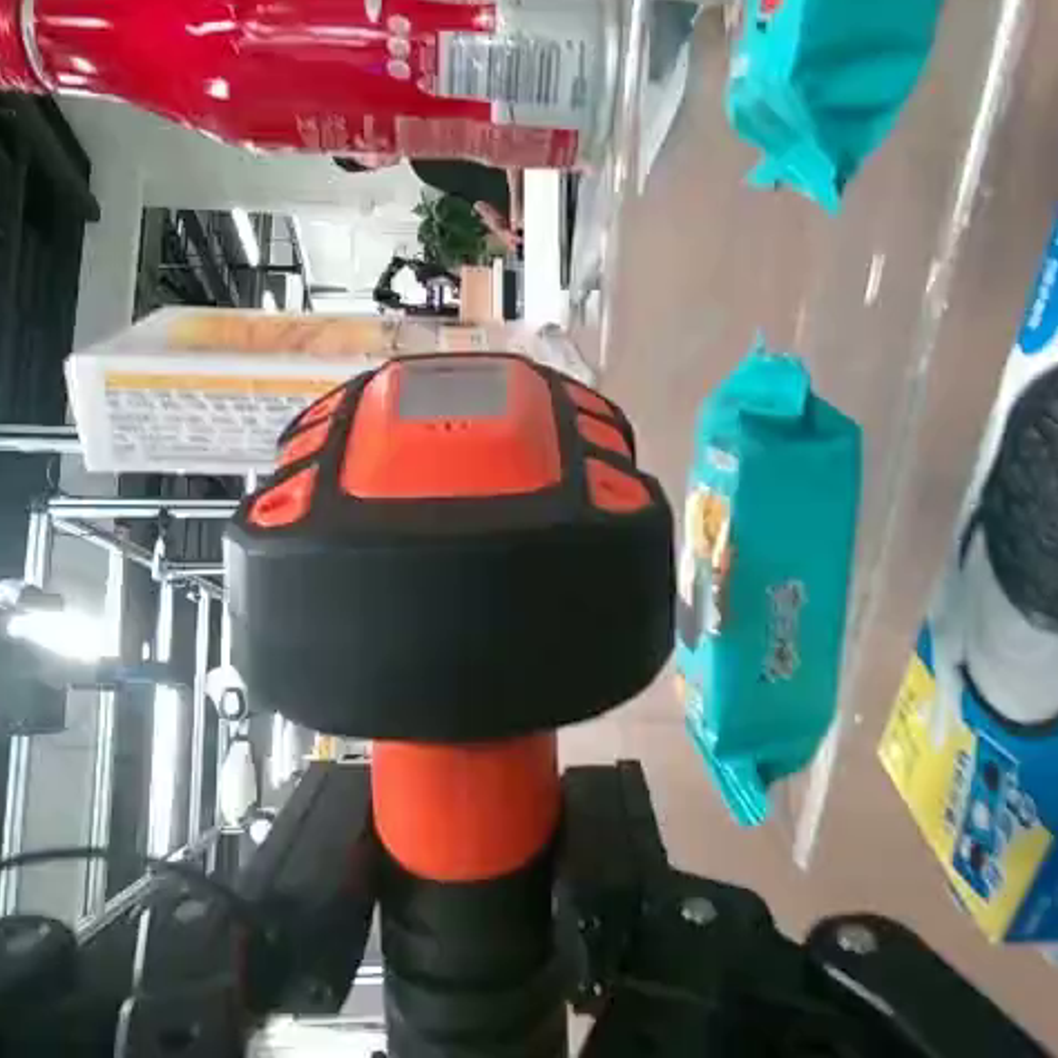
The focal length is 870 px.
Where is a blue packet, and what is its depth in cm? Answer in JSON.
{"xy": [775, 483], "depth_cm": 20.9}
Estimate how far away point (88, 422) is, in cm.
25.6
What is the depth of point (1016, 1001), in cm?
29.4
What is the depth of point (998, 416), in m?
0.181
